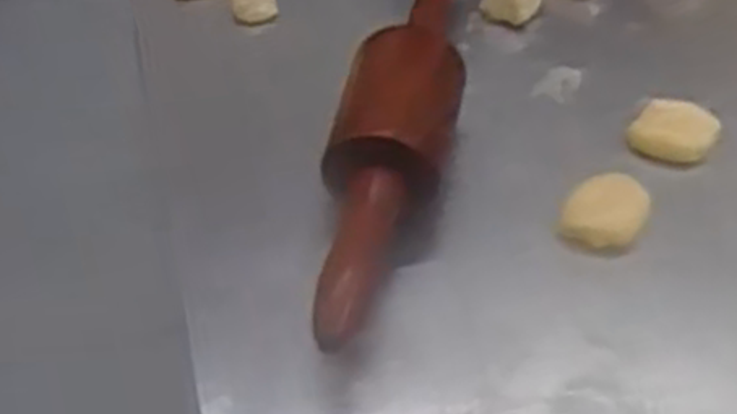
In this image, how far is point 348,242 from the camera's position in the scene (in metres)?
0.54

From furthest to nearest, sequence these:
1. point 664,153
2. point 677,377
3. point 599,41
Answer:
point 599,41
point 664,153
point 677,377

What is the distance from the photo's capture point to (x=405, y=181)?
585mm

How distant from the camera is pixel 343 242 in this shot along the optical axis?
21.36 inches

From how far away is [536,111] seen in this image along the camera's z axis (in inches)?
26.01

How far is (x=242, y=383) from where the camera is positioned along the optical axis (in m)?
0.54

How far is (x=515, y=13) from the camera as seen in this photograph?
0.70 meters

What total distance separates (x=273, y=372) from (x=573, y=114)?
234 mm

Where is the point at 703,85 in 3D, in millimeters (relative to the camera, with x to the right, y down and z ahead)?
(187, -68, 665)

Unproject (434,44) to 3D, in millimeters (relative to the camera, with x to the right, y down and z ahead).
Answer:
(34, -82, 609)

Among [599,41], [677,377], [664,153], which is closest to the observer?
[677,377]

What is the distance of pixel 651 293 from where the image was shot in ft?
1.88

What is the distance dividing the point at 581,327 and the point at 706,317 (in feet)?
0.20

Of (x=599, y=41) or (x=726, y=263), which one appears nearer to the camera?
(x=726, y=263)

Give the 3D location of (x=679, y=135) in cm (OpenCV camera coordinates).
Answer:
(16.5, -3.8, 63.1)

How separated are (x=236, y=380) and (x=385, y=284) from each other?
0.276 ft

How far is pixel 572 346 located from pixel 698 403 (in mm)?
62

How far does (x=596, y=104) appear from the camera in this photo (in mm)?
662

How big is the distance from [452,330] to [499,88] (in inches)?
7.10

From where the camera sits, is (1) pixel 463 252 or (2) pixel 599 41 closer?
(1) pixel 463 252

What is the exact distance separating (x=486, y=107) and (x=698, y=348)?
19.0cm

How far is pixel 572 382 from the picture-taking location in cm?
53.5

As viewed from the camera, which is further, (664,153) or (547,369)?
(664,153)
